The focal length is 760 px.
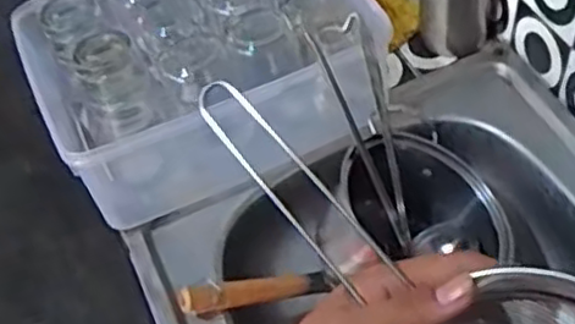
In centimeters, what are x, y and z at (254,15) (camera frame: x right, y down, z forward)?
(-3.6, -16.3, 84.9)

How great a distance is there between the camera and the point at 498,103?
2.950 ft

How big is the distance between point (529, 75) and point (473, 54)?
77mm

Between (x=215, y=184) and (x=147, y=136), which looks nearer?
(x=147, y=136)

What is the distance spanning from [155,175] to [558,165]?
1.482 feet

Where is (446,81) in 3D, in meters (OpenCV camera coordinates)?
(0.194, -0.099, 0.921)

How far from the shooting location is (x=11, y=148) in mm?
2031

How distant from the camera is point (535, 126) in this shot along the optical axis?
0.87 metres

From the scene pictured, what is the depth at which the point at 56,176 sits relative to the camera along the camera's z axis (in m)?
1.97

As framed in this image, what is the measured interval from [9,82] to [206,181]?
162.0cm

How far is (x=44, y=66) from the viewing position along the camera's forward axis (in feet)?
3.06

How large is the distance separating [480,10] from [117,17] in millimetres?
434

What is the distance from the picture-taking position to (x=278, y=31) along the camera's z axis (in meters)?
0.80

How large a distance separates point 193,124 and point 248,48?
10.9 centimetres

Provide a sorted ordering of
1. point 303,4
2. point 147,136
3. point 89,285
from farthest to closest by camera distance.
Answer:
point 89,285
point 303,4
point 147,136

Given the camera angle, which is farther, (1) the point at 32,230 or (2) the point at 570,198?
(1) the point at 32,230

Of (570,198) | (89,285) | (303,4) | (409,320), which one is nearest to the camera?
(409,320)

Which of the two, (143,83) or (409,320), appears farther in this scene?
(143,83)

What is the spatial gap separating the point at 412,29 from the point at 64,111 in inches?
17.84

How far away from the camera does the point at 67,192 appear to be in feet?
6.47

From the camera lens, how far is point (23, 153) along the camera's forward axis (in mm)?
2035

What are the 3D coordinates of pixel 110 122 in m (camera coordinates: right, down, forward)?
(-0.195, -0.043, 0.857)

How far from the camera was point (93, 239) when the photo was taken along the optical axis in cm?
195.2
